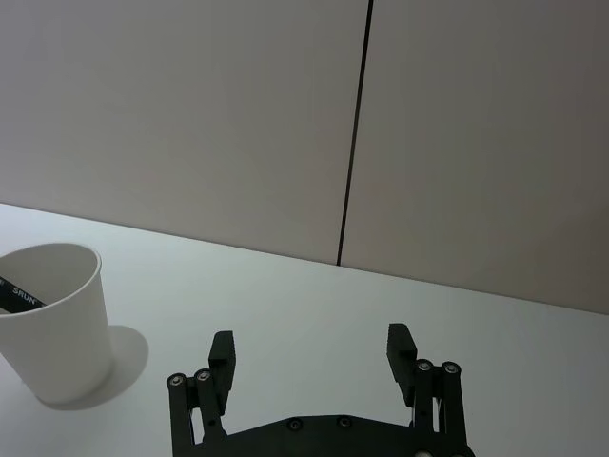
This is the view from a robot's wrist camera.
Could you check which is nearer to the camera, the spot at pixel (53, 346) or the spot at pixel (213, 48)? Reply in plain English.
The spot at pixel (53, 346) and the spot at pixel (213, 48) differ in depth, and the closer of them is the spot at pixel (53, 346).
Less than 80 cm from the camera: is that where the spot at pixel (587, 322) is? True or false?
True.
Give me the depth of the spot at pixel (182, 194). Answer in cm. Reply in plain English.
The depth at the spot at pixel (182, 194) is 55.4 cm.
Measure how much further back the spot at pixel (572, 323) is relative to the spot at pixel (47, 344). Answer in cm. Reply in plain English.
From the viewpoint, the spot at pixel (572, 323) is farther than the spot at pixel (47, 344) by approximately 19.5 cm.
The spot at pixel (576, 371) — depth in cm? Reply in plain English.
Judging by eye, the spot at pixel (576, 371) is 42.3 cm from the camera.
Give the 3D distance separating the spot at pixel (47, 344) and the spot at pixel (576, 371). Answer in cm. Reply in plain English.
The segment joining the spot at pixel (47, 344) and the spot at pixel (576, 371) has a length of 53.3 cm.
